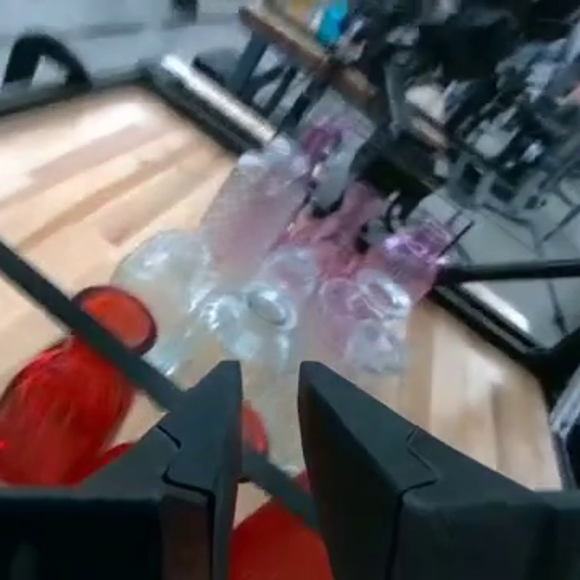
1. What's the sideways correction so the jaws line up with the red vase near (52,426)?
0.088 m left or so.
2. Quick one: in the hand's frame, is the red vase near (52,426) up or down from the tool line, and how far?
The red vase near (52,426) is 0.077 m down.
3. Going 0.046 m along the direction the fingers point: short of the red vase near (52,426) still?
yes
